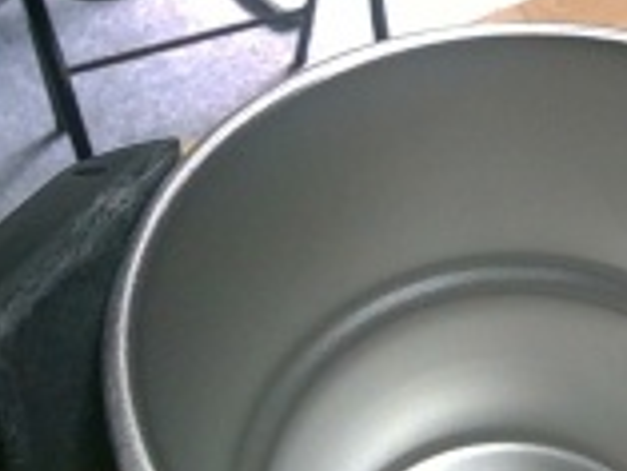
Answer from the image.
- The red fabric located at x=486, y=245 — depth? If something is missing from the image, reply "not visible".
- not visible
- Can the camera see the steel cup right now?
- Yes
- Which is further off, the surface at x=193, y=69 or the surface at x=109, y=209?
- The surface at x=193, y=69
